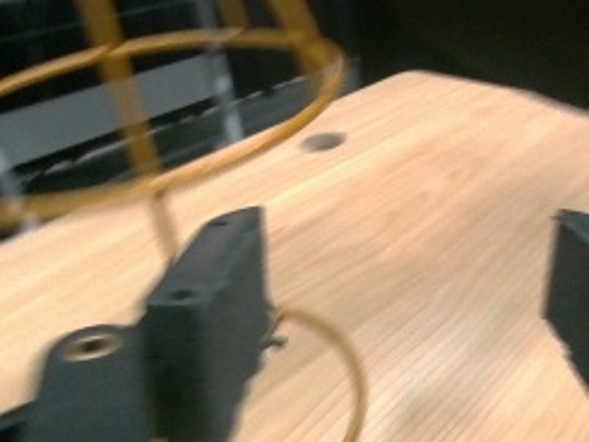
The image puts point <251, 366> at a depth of 9.1cm.
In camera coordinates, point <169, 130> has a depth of 232.9cm.
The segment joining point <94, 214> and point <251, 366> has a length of 47.4cm.
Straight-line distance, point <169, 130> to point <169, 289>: 234.2cm.
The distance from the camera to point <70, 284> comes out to 43.5cm.
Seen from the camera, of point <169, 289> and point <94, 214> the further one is point <94, 214>.
